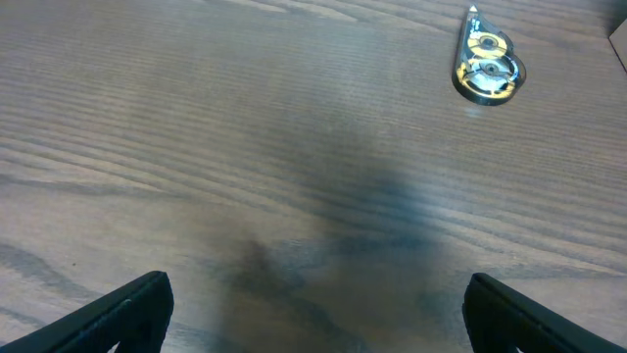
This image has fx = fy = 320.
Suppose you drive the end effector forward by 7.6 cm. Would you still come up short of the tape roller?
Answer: yes
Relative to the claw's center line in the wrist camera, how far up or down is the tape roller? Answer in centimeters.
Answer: up by 4.2 cm
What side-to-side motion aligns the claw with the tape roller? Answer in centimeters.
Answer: right by 12.3 cm
